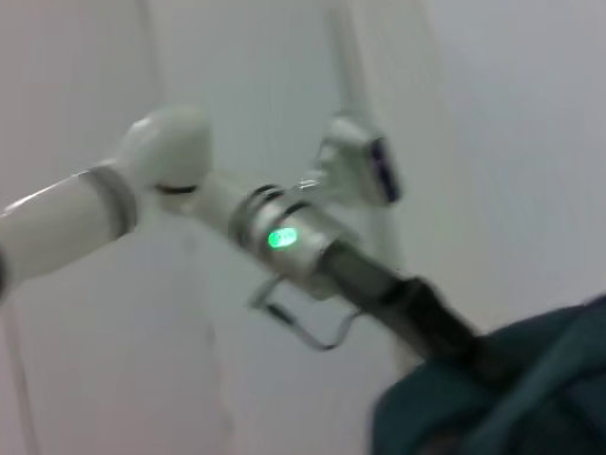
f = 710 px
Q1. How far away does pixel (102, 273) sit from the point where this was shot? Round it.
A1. About 1.4 m.

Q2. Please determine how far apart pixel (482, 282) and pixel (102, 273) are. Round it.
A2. About 0.7 m.

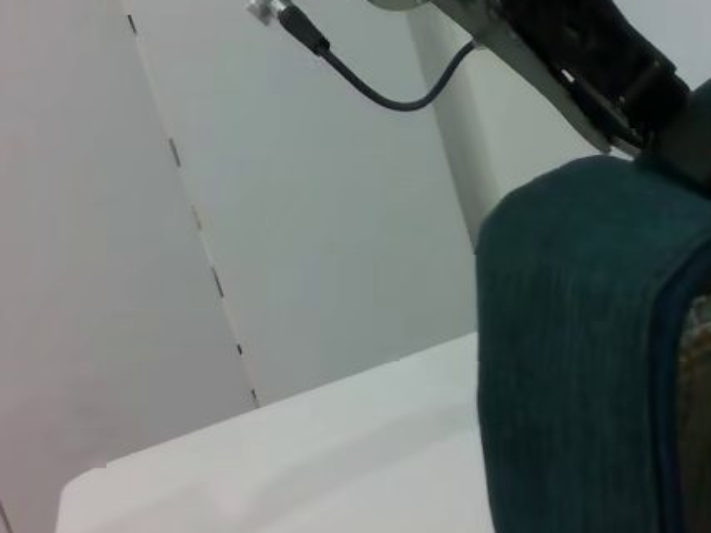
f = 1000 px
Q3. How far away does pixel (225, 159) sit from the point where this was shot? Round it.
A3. About 1.6 m.

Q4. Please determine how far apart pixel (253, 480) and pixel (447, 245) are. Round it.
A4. About 1.0 m.

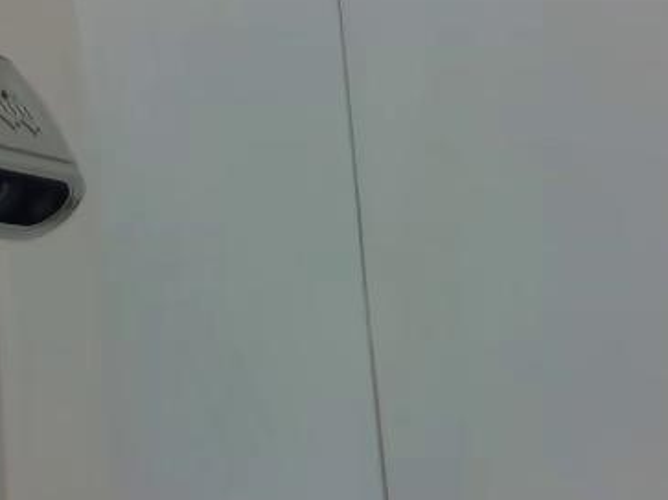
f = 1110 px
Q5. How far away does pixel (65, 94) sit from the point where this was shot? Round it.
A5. About 1.1 m.

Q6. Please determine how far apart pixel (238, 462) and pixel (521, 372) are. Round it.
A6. About 0.3 m.

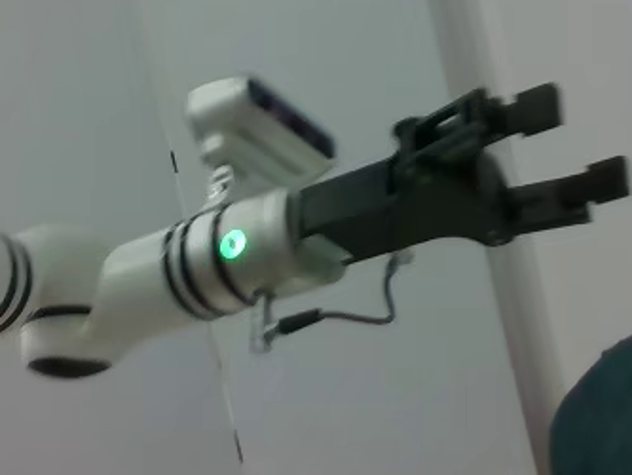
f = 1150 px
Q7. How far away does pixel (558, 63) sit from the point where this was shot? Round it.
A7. About 1.3 m.

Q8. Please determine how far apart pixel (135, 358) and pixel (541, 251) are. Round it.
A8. About 0.6 m.

